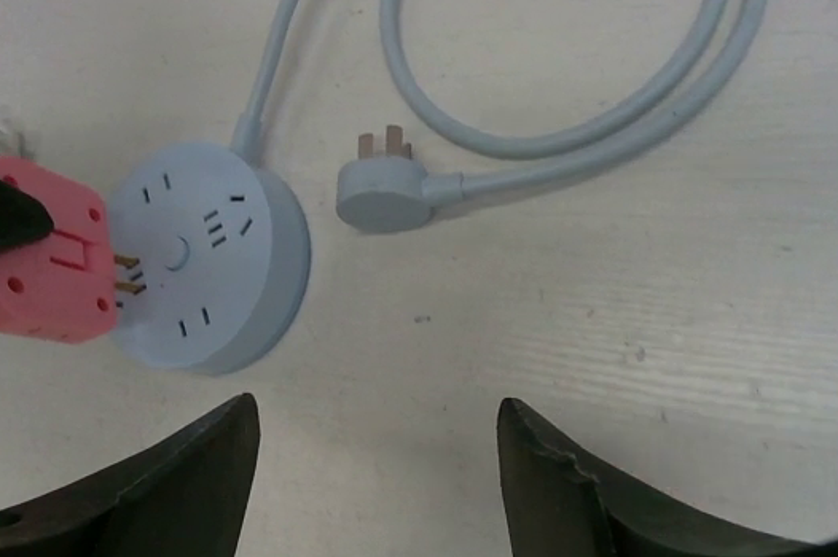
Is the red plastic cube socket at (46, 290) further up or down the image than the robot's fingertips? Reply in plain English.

In the image, the red plastic cube socket at (46, 290) appears further up.

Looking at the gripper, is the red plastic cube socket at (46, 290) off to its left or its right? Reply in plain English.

With respect to the fingers, the red plastic cube socket at (46, 290) is located on the left.

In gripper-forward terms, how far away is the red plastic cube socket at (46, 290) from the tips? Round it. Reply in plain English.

Along where the gripper points, the separation between its tips and the red plastic cube socket at (46, 290) is 3 inches.

